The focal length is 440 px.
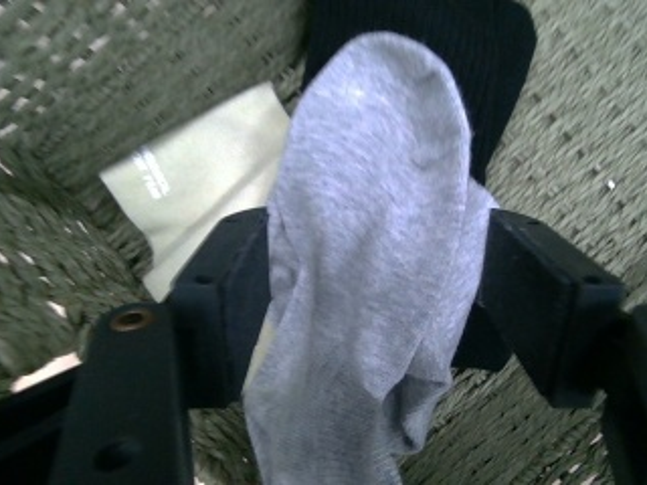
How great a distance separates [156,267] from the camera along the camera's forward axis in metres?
0.163

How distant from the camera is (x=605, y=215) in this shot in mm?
188

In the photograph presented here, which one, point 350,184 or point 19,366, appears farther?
point 350,184

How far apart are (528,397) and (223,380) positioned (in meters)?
0.164

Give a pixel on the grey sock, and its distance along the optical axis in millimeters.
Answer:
(373, 231), 128 millimeters

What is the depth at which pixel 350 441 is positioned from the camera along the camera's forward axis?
123 millimetres

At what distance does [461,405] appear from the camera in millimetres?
195

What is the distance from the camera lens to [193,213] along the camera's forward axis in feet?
0.574

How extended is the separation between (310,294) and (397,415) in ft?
0.147

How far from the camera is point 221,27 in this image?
0.624ft

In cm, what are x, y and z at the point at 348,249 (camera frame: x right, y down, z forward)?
(0.8, 0.2, 13.1)

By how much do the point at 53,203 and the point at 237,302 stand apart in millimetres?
129

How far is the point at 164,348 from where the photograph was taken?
0.069 metres

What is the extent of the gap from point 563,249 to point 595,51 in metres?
0.149

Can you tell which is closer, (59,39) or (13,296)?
(13,296)

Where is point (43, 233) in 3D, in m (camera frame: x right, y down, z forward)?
(-0.095, -0.003, 0.155)

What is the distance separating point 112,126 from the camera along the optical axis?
0.633 ft

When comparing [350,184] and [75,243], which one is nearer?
[350,184]
